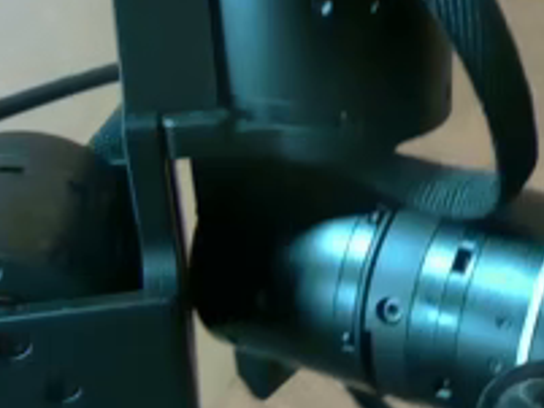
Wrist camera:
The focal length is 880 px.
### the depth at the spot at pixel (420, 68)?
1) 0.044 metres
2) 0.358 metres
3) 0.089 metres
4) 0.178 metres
4

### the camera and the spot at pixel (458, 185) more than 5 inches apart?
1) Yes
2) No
1

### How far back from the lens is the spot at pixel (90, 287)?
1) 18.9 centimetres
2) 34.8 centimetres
1

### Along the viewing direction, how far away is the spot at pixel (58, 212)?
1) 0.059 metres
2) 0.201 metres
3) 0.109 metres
2

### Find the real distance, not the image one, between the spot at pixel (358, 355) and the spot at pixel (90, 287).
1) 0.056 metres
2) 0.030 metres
1

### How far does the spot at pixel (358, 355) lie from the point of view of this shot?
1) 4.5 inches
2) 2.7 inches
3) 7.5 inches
3

